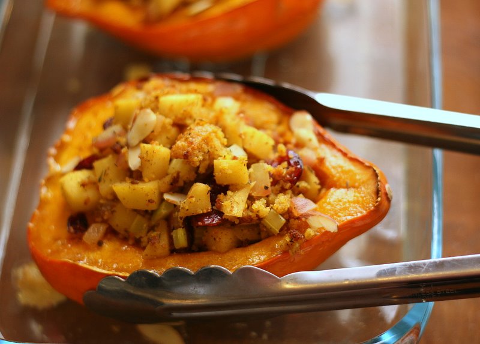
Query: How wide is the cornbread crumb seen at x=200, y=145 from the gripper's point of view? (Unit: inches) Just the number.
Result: 0.9
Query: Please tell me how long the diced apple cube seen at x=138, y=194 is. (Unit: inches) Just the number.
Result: 0.8
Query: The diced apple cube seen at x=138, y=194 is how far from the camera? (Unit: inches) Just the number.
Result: 13.6
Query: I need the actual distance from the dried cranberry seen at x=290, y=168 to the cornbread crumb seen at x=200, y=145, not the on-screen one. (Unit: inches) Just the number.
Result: 1.5
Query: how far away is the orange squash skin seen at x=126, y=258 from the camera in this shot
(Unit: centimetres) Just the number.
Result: 35.1
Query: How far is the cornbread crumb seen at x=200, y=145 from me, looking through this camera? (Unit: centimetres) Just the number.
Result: 34.5
